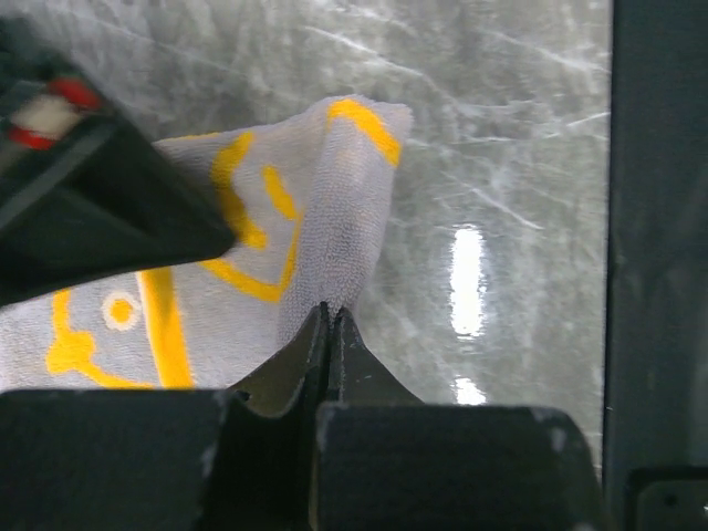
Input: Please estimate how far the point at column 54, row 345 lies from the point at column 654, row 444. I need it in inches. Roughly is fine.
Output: 12 inches
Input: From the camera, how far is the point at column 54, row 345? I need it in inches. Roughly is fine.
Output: 8 inches
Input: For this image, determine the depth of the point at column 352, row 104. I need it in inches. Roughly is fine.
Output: 7 inches
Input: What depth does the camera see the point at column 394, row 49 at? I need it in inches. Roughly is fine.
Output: 7 inches
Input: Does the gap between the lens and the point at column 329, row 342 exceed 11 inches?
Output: No
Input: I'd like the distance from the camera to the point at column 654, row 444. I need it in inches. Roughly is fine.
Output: 8 inches
